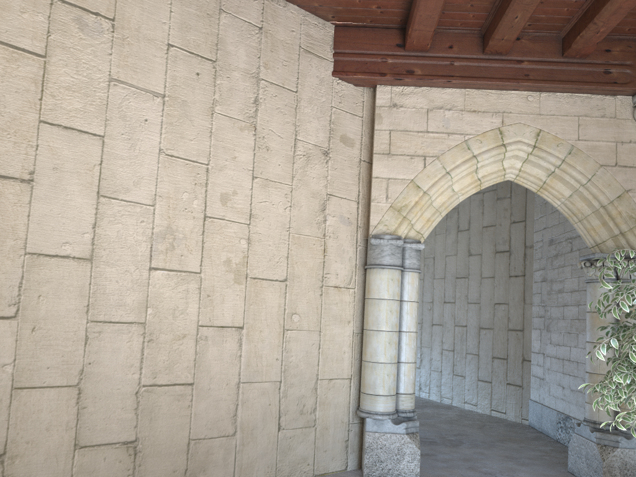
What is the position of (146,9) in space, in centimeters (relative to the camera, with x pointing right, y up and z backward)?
(-100, 149, -321)

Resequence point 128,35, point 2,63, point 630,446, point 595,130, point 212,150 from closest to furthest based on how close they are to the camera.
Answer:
1. point 2,63
2. point 128,35
3. point 212,150
4. point 630,446
5. point 595,130

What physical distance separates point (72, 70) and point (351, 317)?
8.07ft

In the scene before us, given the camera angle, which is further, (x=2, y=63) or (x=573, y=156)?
(x=573, y=156)

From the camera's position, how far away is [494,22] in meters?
3.83

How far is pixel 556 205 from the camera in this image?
4.36 meters

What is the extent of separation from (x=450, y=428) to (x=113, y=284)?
4.25 meters

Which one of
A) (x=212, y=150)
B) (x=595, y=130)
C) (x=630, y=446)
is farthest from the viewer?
(x=595, y=130)

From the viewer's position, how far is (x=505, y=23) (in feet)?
12.1

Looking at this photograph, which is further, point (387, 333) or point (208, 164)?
point (387, 333)

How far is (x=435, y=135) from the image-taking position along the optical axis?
420 cm

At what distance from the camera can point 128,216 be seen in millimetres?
3102

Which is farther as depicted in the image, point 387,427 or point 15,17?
point 387,427

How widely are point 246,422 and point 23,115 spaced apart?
2.19 metres

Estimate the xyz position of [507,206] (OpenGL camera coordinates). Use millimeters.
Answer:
(2427, 740, -7062)

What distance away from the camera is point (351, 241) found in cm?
421

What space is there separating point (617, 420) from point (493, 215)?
4.69m

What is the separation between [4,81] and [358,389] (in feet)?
9.91

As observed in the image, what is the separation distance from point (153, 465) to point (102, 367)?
2.15 ft

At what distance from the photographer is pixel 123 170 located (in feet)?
10.1

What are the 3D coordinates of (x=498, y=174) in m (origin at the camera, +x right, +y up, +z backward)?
(1.42, 0.71, -4.32)

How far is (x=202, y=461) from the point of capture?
3342 millimetres

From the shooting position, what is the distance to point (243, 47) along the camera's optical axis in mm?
3633
